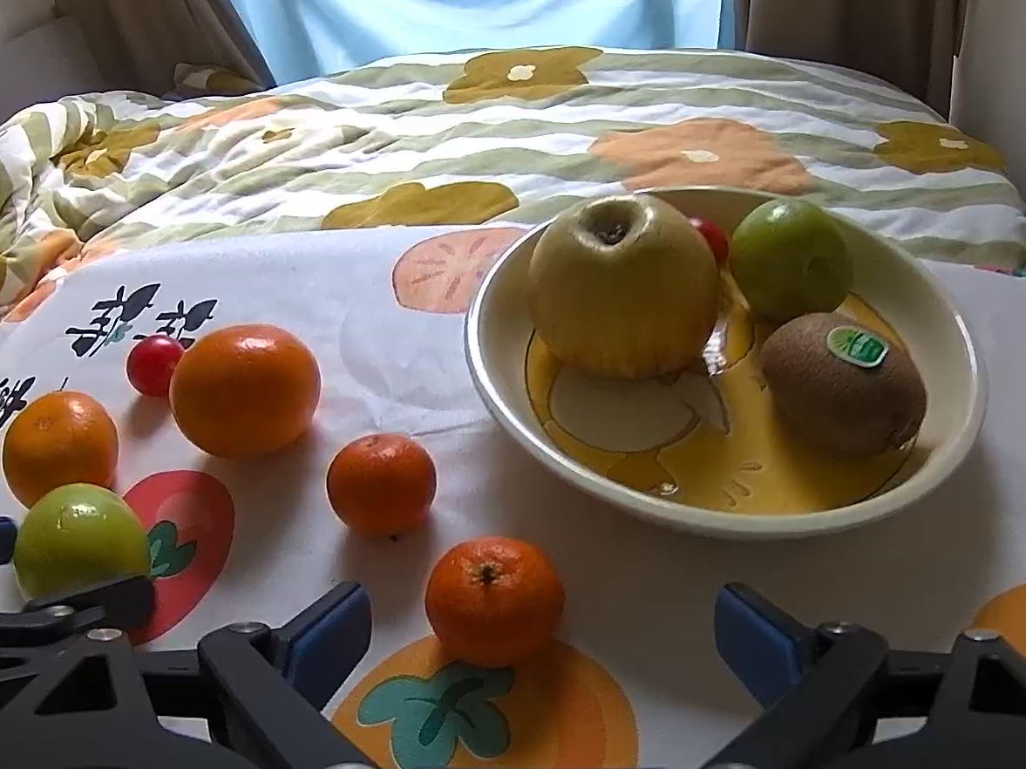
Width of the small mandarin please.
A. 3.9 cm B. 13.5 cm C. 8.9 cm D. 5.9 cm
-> A
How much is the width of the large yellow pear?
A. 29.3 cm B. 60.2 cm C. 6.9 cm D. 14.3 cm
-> C
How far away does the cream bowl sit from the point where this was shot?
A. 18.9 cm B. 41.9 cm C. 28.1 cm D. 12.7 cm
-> A
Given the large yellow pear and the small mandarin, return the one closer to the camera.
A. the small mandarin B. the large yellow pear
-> A
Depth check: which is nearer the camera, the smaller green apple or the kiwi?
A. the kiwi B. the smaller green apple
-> A
